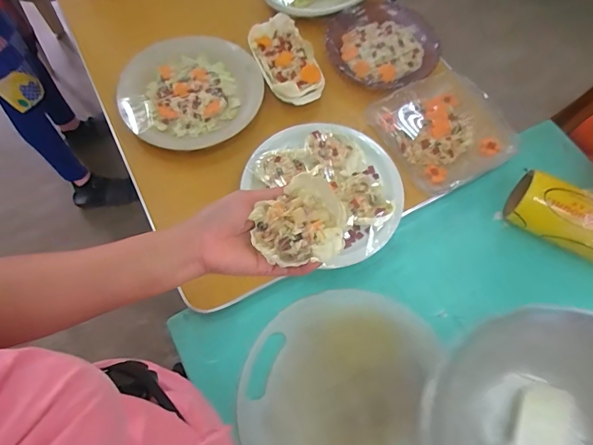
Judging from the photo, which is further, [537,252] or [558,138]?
[558,138]

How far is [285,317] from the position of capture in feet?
1.929

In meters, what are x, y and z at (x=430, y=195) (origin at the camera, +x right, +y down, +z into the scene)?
(0.216, -0.043, 0.634)

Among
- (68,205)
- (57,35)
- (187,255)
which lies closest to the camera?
(187,255)

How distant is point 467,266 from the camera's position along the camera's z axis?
630 millimetres

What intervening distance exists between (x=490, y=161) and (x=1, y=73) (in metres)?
1.266

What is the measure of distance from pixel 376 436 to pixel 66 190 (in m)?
1.664

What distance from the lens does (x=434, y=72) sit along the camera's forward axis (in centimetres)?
71.3

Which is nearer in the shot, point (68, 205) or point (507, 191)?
point (507, 191)

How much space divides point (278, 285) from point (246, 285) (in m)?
0.056

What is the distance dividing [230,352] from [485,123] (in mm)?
576

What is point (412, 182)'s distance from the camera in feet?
2.115

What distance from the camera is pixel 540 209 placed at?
1.883 ft

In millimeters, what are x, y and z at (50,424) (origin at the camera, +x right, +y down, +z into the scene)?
(-120, 99, 194)

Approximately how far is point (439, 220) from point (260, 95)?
1.228ft

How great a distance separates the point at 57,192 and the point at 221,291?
146.9 centimetres

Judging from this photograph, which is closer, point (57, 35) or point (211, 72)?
point (211, 72)

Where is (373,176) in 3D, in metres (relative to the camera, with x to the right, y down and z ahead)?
(0.126, -0.074, 0.641)

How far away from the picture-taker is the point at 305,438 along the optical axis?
525 millimetres

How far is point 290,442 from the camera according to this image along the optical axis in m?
0.525

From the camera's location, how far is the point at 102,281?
0.336 metres

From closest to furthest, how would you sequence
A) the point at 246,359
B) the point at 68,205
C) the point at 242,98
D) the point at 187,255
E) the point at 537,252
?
the point at 187,255, the point at 246,359, the point at 537,252, the point at 242,98, the point at 68,205

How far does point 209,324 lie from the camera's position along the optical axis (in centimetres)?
58.9
